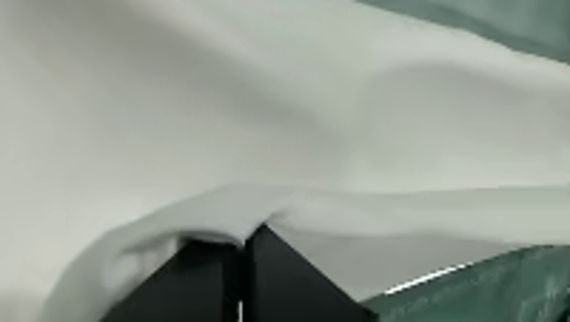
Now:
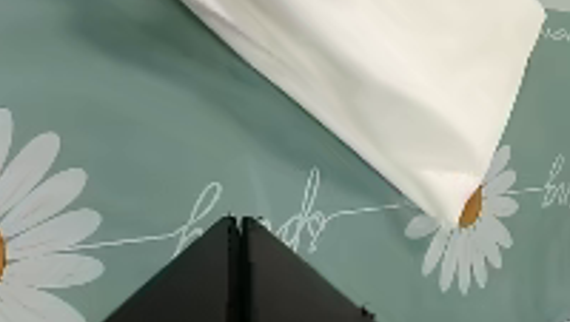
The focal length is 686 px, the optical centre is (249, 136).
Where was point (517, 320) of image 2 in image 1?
out of view
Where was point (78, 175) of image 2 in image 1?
out of view
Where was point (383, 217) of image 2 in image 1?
out of view
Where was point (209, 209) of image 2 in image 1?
out of view
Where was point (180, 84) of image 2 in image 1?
out of view
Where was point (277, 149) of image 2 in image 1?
out of view
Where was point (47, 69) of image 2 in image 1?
out of view
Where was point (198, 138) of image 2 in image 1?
out of view
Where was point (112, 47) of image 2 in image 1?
out of view
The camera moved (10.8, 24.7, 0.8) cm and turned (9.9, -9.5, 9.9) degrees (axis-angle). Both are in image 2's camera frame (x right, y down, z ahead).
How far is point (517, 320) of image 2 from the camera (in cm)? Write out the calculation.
In image 1: out of view, so can't triangulate
Depth by eye ≈ 47.1 cm
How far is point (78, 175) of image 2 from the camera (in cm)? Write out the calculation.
In image 1: out of view, so can't triangulate
Depth by eye ≈ 28.4 cm
